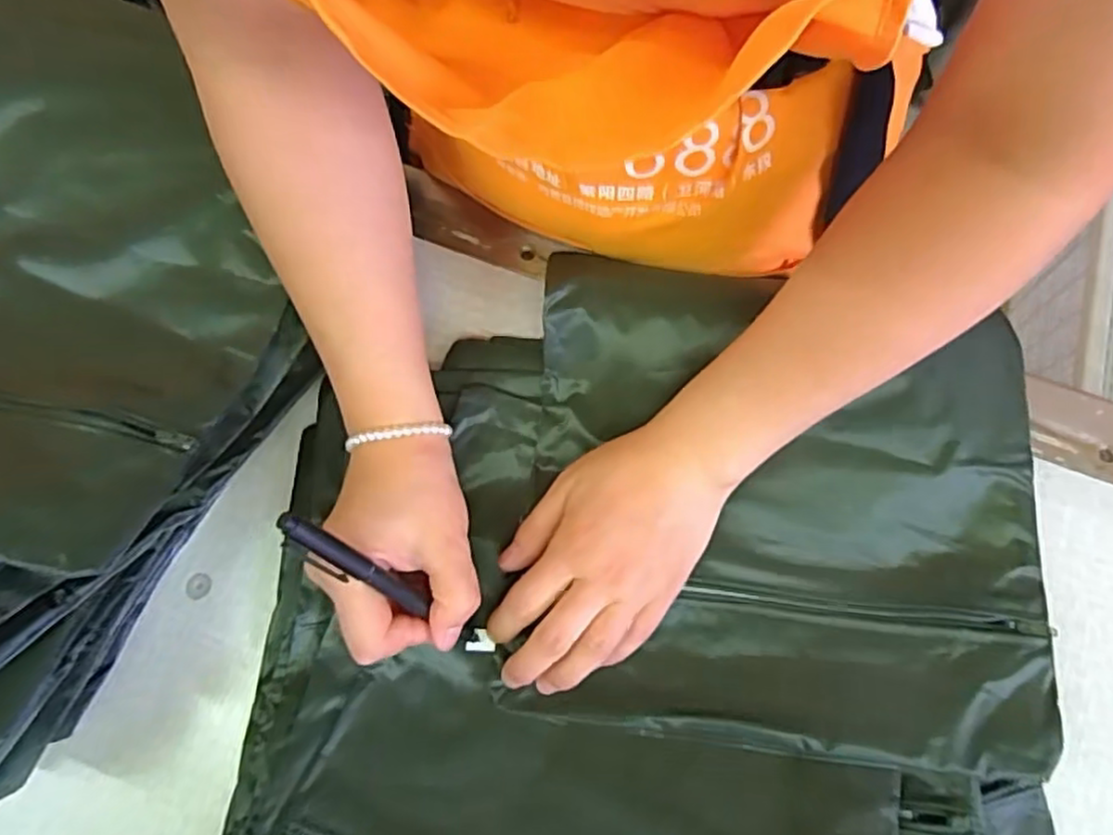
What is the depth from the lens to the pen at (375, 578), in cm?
30.9
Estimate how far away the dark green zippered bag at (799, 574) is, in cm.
35.5
